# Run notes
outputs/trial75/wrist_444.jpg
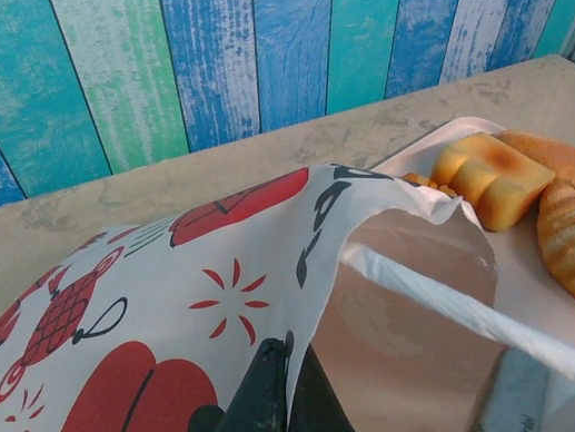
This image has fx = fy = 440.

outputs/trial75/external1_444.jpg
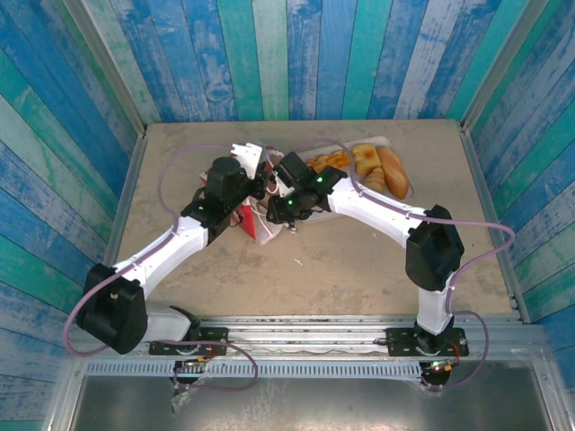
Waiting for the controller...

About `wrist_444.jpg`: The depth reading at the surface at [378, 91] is 60.1 cm.
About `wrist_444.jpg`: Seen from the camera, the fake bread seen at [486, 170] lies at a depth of 41.0 cm.
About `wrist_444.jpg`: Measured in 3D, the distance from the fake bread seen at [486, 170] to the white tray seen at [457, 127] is 14.1 cm.
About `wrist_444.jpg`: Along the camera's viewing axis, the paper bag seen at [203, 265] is 13.5 cm out.
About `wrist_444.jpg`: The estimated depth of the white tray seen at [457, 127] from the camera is 53.3 cm.
